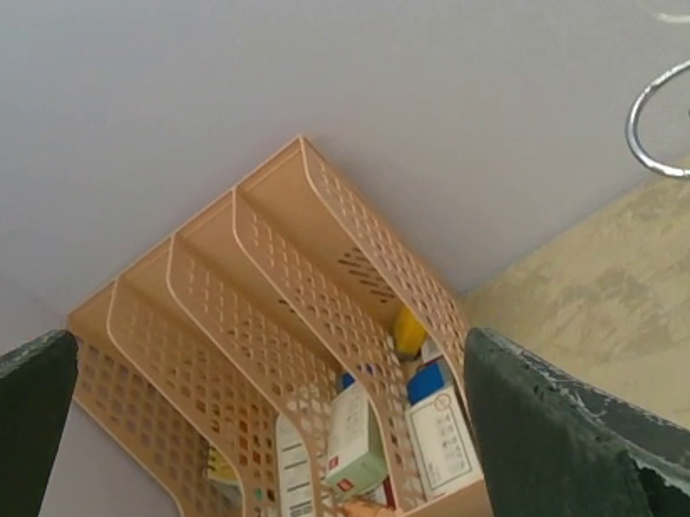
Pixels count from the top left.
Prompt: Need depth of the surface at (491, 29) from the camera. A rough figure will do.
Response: About 56 centimetres.

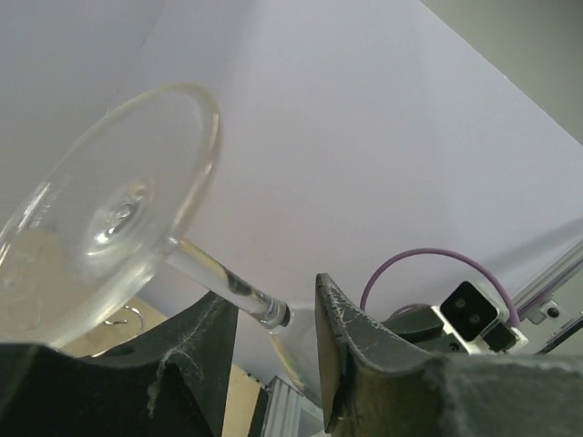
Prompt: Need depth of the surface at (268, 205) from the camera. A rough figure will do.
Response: About 83 centimetres.

